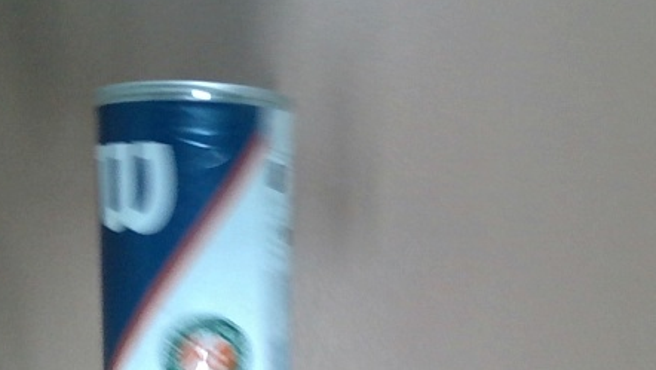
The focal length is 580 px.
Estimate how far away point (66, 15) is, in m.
0.252
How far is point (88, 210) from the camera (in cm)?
26.0
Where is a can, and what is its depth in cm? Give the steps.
Position in the image: (195, 155)
Edge pixels: (104, 333), (287, 333)
Span in the image = 287 - 104 = 183 px
Actual span ≈ 5.8 cm
Depth = focal length · actual span / span in the image = 580 · 5.8 / 183 = 18.4 cm
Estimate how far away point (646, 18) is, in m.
0.294
